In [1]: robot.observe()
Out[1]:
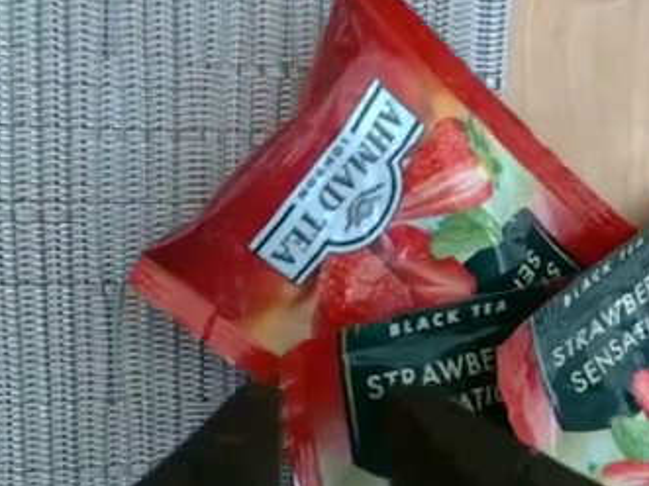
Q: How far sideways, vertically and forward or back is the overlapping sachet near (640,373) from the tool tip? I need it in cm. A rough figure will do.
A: Right by 5 cm / up by 0 cm / forward by 0 cm
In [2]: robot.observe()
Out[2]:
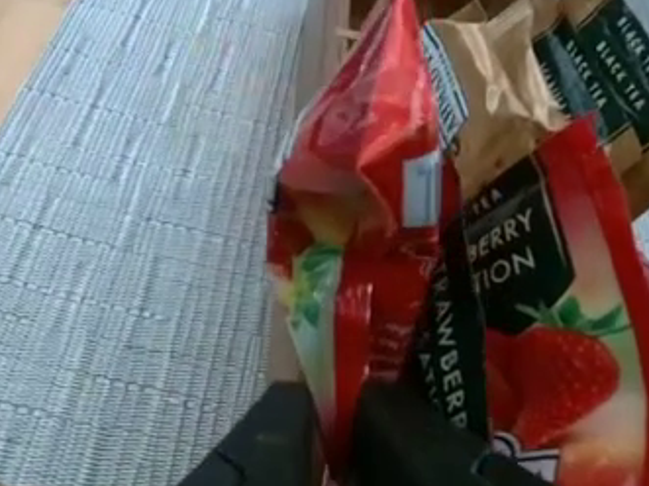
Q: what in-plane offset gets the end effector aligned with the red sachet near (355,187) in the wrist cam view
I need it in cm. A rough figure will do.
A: Right by 0 cm / up by 4 cm
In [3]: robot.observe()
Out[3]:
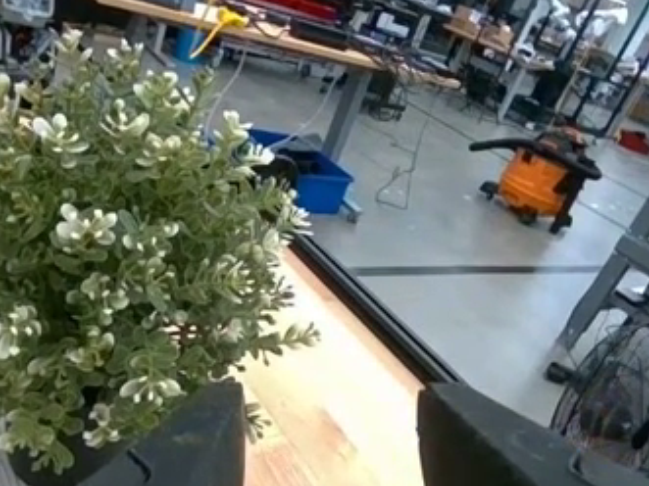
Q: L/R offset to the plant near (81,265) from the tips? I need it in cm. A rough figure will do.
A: Left by 8 cm
